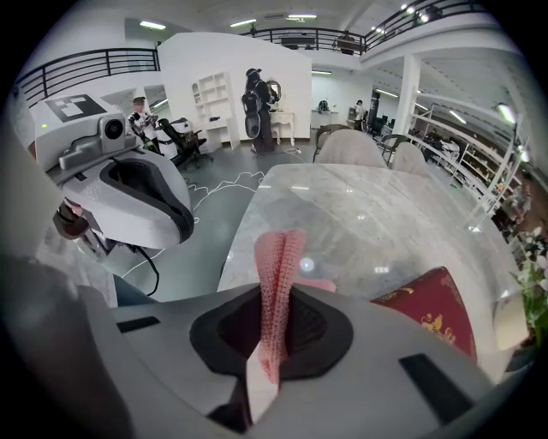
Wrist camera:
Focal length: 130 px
From the camera's point of view, which is nearer: the cloth seen at (280, 262) or pixel (321, 274)?
the cloth seen at (280, 262)
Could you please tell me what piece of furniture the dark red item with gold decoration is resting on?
The marble-patterned table
For pixel (383, 262) and pixel (189, 145), which is farther from the camera?
pixel (189, 145)
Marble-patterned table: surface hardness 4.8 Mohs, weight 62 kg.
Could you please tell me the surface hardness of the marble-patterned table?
4.8 Mohs
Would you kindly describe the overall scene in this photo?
This is a wide, fisheye view of a large indoor space with white walls, ceiling lights and an upper level with dark railings. In the foreground, a gripper holds a pink textured item near a pale marble-patterned table. Another grey and white device with a camera is on the left, and chairs, shelves and a few people or figures can be seen further back.
Figure out whether pixel (253, 150) or pixel (198, 202) is nearer the camera.
pixel (198, 202)
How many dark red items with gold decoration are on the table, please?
One
